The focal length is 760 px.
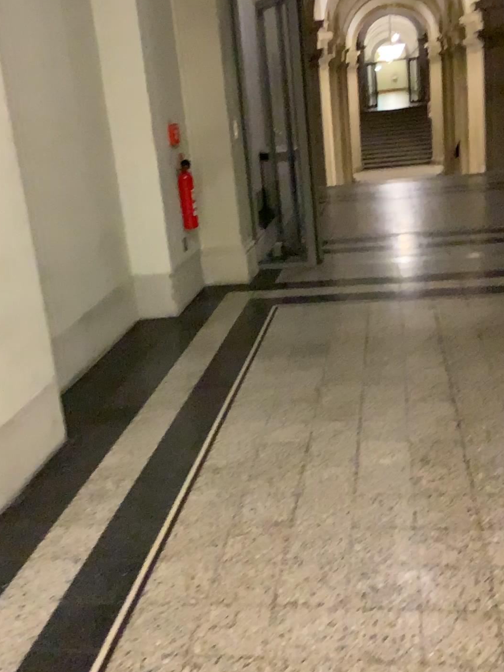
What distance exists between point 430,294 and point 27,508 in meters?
3.04

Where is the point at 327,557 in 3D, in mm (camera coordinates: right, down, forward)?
(232, 681, 2396)

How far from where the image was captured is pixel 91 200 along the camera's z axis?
15.1ft

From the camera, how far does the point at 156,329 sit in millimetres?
4959

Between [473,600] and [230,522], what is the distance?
33.3 inches

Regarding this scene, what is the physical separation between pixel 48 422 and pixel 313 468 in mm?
1168

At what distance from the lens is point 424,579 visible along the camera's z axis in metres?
2.25

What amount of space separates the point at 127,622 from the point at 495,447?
1557 millimetres

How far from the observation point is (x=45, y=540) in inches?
103

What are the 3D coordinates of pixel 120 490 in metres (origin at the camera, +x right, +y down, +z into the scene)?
(-0.50, 0.58, 2.91)

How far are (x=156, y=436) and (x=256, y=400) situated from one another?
544 millimetres

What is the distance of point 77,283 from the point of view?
4354mm

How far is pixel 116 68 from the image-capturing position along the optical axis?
4.66m

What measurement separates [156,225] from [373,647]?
344 cm

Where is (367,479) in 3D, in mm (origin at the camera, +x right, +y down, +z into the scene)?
(420, 524, 2832)

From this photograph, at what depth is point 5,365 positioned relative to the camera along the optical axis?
2.94 meters

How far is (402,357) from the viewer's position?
13.1 ft

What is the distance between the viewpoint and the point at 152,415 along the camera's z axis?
3.57m
